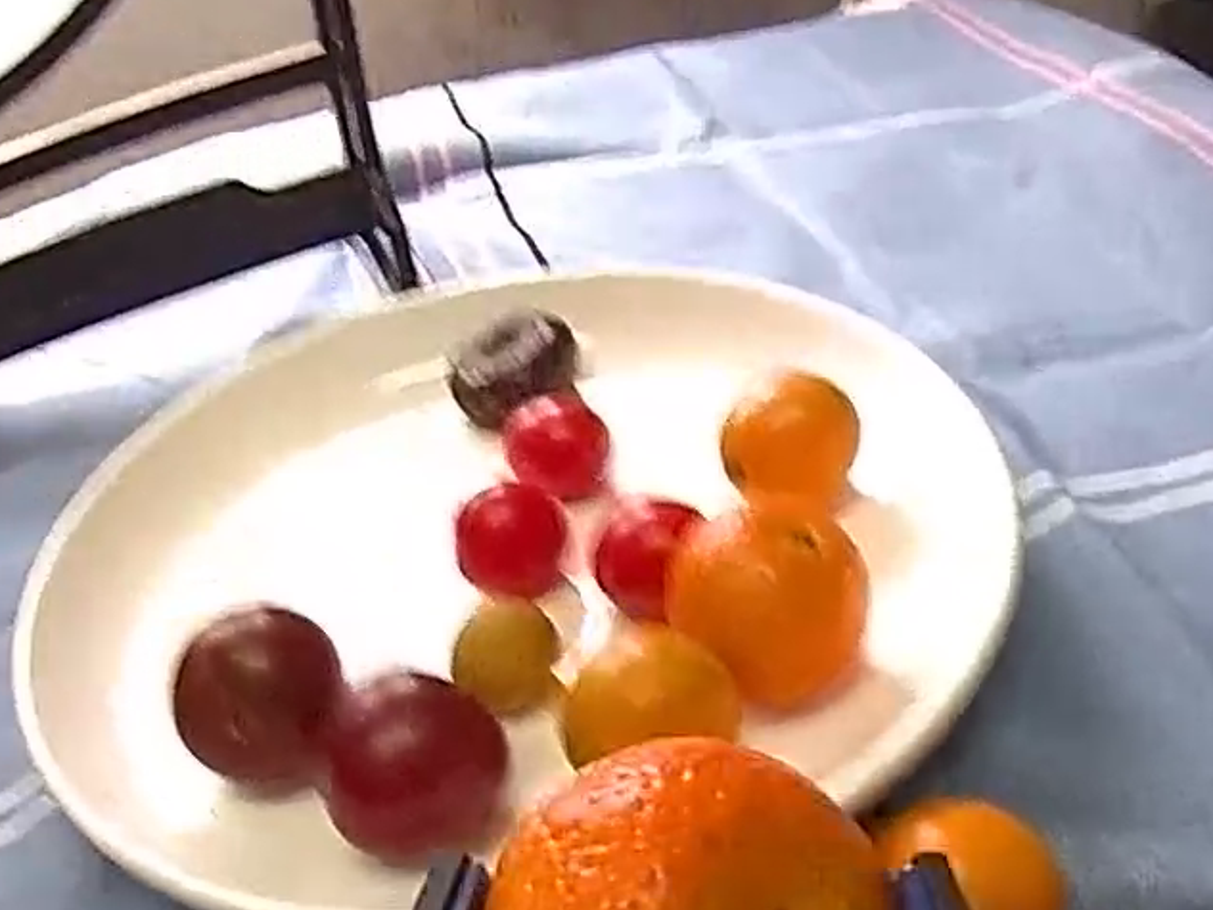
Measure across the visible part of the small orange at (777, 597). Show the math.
Actual size ≈ 4.4 cm
Opposite edges: (704, 526), (849, 667)
Size in the image = √((849 - 704)² + (667 - 526)²) = 202 px
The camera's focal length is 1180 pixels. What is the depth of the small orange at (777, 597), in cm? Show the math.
Distance = focal length · actual size / size in the image = 1180 · 4.4 / 202 = 25.7 cm
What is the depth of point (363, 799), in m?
0.22
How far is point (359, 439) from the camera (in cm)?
36.4
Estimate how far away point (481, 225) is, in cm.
51.0
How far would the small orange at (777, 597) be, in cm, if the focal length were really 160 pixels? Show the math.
Distance = focal length · actual size / size in the image = 160 · 4.4 / 202 = 3.5 cm
